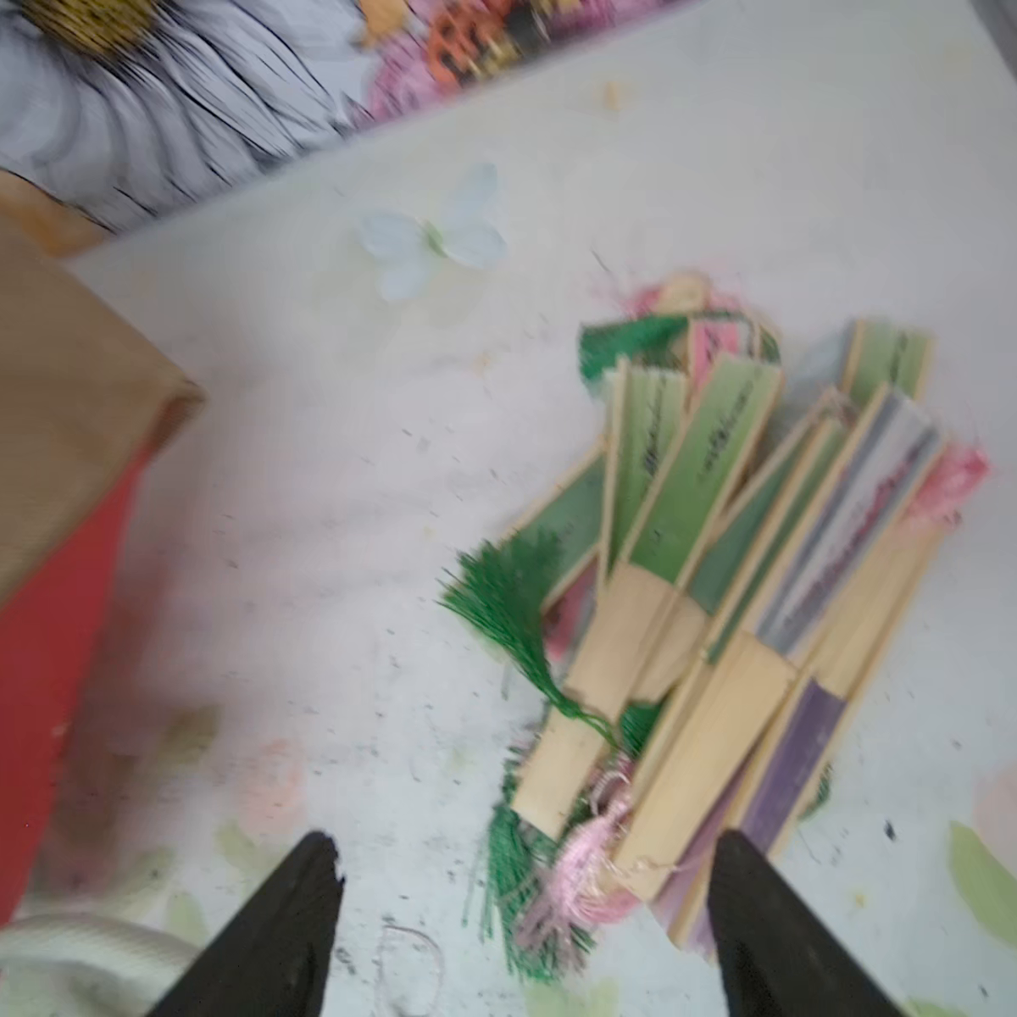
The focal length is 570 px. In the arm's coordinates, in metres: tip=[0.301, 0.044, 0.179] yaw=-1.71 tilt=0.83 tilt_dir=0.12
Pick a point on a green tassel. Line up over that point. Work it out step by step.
Green tassel: at (500, 587)
Where the gripper would land: (628, 785)
Offset right in the image ≈ -0.055 m
Offset up in the image ≈ 0.079 m
Image right, in the arm's axes = (cos(yaw), sin(yaw)) = (cos(-1.71), sin(-1.71)) = (-0.139, -0.990)
Image up, in the arm's axes = (-sin(yaw), cos(yaw)) = (0.990, -0.139)
Move = offset right × image right + offset up × image up = -0.055 × (-0.139, -0.990) + 0.079 × (0.990, -0.139) = (0.086, 0.043) m
New position = tip + move = (0.301, 0.044) + (0.086, 0.043) = (0.387, 0.087) m
Distance to move = √(0.086² + 0.043²) = 0.096 m
Lined up to begin with (within 0.02 m)? 0.096 ≥ 0.02, so no
